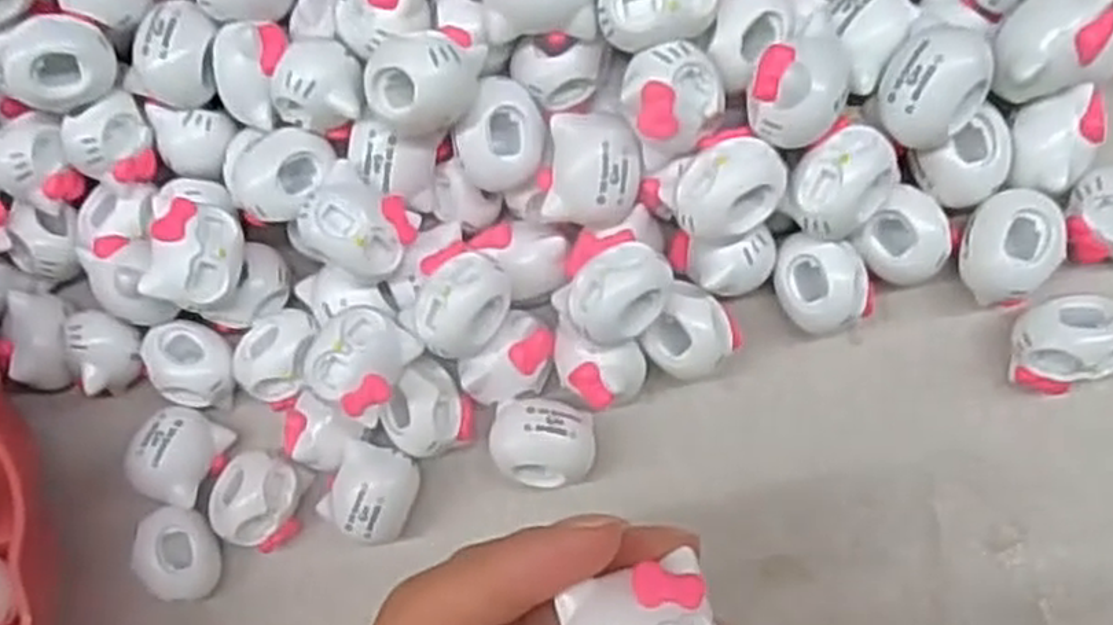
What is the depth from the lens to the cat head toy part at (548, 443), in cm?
25.2
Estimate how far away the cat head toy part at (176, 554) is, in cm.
26.0
